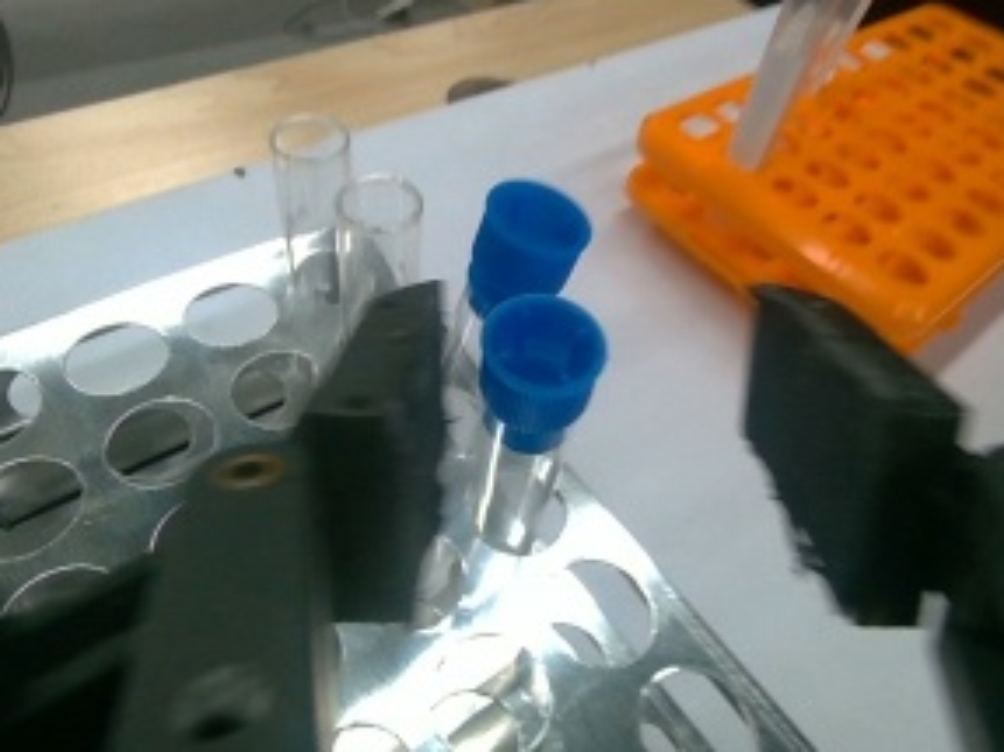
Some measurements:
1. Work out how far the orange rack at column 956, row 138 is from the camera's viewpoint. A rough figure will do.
312 mm
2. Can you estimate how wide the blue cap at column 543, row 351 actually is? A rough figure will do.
13 mm
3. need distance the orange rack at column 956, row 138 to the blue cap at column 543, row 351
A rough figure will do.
295 mm
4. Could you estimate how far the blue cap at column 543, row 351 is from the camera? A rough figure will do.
92 mm
